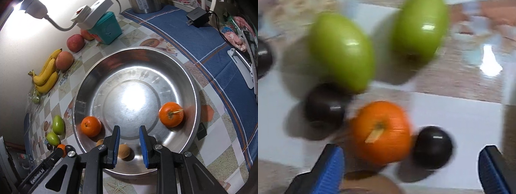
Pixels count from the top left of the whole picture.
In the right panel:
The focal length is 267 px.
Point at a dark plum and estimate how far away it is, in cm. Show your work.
Position in the image: (433, 147)
Edges: (427, 169), (439, 126)
Size in the image = √((439 - 427)² + (169 - 126)²) = 45 px
Real size ≈ 2.7 cm
Distance from the camera = focal length × real size / size in the image = 267 × 2.7 / 45 = 16.0 cm
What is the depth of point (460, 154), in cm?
17.0
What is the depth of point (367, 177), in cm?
16.0
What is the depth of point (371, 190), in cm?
15.7
